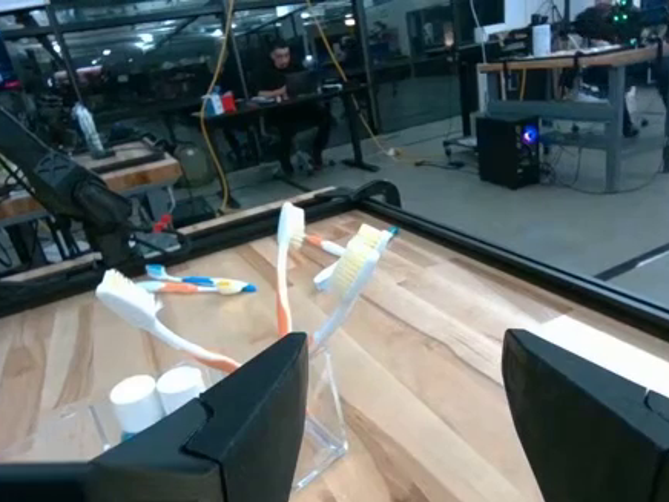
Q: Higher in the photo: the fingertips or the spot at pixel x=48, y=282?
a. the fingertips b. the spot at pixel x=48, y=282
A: b. the spot at pixel x=48, y=282
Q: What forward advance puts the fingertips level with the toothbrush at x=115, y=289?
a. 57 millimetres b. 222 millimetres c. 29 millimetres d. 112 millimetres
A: d. 112 millimetres
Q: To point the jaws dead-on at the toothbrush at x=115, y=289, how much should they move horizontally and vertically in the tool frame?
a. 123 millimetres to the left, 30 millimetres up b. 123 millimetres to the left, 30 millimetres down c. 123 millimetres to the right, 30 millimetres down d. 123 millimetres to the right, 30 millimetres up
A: b. 123 millimetres to the left, 30 millimetres down
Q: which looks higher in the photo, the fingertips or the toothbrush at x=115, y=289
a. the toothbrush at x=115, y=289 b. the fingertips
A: a. the toothbrush at x=115, y=289
